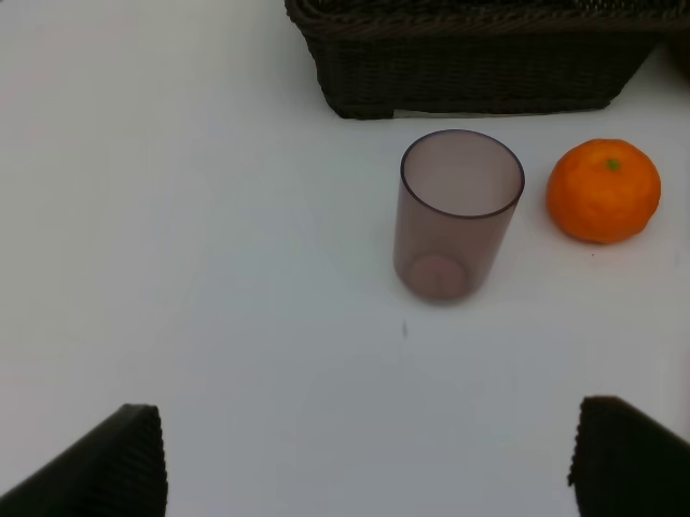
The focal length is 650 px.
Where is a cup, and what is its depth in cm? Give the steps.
Location: (460, 178)
Endpoints: (452, 300), (466, 130)
Apparent size = √((466 - 452)² + (300 - 130)²) = 171 px
Real size ≈ 10.7 cm
Depth = focal length · real size / apparent size = 650 · 10.7 / 171 = 40.7 cm
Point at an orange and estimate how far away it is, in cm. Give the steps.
Location: (605, 185)
Endpoints: (603, 139), (603, 242)
Apparent size = 242 - 139 = 103 px
Real size ≈ 7.2 cm
Depth = focal length · real size / apparent size = 650 · 7.2 / 103 = 45.4 cm
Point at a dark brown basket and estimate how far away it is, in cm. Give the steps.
Location: (429, 56)
Endpoints: (315, 59), (644, 59)
Apparent size = 644 - 315 = 329 px
Real size ≈ 23.8 cm
Depth = focal length · real size / apparent size = 650 · 23.8 / 329 = 47.0 cm
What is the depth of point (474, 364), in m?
0.406
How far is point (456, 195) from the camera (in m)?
0.398
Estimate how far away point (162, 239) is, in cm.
46.1
